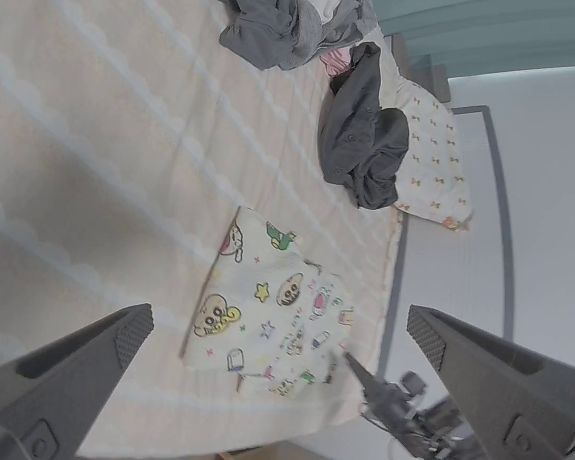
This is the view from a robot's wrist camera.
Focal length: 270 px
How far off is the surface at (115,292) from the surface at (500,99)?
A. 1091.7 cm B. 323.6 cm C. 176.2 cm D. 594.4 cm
C
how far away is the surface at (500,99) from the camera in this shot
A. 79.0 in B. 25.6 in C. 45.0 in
C
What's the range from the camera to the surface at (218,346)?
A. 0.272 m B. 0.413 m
A
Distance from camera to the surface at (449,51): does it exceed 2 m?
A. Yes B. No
B
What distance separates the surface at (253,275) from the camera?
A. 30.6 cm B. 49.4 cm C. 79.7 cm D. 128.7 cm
A
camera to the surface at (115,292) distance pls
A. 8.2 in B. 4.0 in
A
